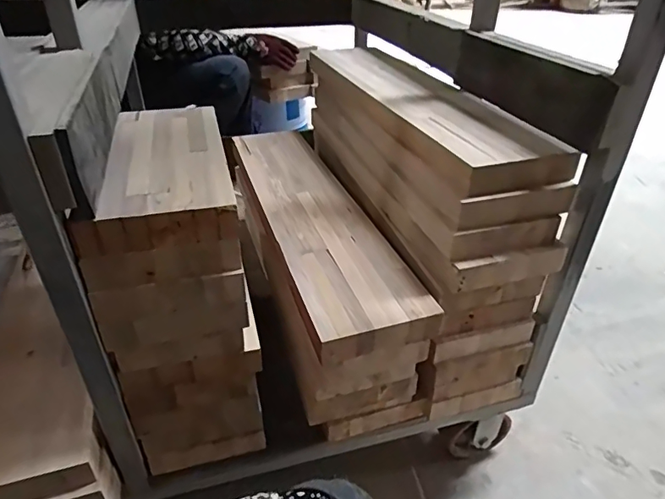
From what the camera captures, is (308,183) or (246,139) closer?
(308,183)

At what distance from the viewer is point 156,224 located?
44.2 cm

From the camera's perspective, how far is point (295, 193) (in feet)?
2.628

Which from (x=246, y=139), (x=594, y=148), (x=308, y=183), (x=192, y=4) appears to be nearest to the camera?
(x=594, y=148)

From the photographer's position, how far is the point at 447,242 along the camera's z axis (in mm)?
560

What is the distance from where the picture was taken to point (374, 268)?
0.619 m

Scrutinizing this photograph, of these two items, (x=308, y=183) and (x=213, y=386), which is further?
(x=308, y=183)

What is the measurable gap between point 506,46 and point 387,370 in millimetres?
465

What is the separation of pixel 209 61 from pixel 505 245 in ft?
3.776

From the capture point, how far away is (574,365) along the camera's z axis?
1.060 metres

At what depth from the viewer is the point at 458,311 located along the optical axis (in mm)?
606

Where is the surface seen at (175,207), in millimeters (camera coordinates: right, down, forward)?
(-147, -39, 446)

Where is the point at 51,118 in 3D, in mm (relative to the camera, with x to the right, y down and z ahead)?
(-219, -102, 371)

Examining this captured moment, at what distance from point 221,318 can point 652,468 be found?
0.862 meters

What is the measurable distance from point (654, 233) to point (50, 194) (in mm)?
1773

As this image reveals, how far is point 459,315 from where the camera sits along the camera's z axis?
609 millimetres

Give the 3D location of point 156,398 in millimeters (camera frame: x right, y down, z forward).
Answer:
(-204, 173, 549)

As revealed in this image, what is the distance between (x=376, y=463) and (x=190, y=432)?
401 mm

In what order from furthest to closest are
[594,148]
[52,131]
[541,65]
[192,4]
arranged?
[192,4] → [541,65] → [594,148] → [52,131]

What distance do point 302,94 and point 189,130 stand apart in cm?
103.0

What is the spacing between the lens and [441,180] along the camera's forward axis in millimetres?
605

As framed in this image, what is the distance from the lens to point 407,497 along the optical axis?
81.8 cm

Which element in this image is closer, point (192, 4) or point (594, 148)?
point (594, 148)
